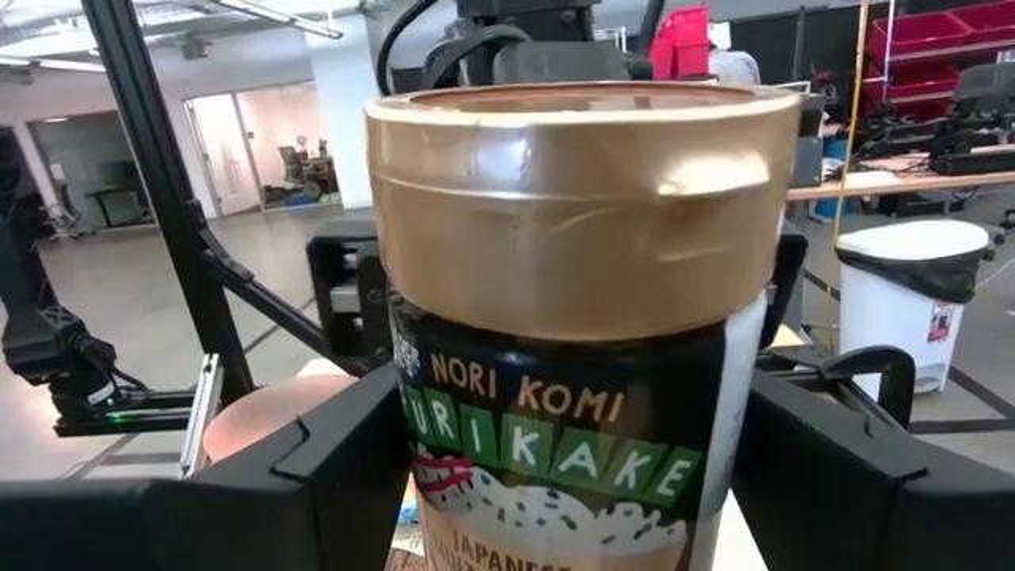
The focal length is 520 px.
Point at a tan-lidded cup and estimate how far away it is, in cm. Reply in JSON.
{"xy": [579, 199], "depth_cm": 5.5}
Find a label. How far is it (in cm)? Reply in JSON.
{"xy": [576, 443], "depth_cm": 6.6}
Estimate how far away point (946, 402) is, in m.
1.877
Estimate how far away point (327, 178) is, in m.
5.498
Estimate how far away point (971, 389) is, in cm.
192.8
